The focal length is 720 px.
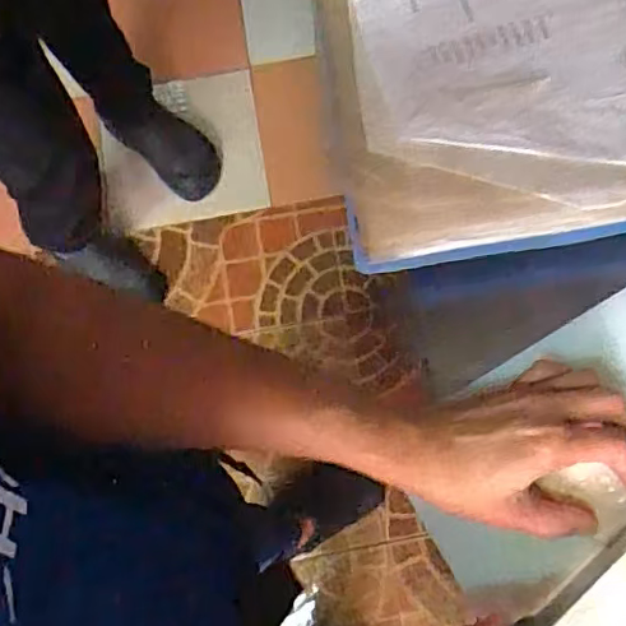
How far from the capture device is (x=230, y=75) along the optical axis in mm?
1402

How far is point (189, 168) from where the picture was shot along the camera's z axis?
140.1 centimetres

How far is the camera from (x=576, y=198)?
0.366 meters

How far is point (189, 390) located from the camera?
338mm

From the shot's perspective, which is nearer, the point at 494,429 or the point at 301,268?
the point at 494,429

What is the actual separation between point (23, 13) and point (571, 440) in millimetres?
904

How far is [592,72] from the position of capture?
1.274ft

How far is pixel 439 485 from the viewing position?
0.343 metres

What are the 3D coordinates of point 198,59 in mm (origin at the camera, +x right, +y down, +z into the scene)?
(-208, -478, 1406)

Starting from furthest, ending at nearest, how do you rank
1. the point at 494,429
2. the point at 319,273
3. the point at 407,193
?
the point at 319,273, the point at 407,193, the point at 494,429

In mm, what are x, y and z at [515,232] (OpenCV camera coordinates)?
(110, -43, 376)

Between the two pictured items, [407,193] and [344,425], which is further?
[407,193]

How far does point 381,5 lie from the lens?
1.374 feet

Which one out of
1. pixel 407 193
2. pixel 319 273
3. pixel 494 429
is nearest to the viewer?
pixel 494 429

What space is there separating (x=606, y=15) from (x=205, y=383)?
0.301m

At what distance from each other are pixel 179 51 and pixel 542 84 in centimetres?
113.8

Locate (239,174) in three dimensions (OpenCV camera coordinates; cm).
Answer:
(-13.1, -25.8, 137.5)

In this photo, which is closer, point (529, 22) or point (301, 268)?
point (529, 22)

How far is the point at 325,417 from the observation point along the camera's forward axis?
34.2 centimetres

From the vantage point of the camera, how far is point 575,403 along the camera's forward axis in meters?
0.351

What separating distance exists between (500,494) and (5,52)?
2.407 ft

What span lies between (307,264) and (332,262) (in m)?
0.044

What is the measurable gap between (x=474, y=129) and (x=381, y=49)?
0.075 meters
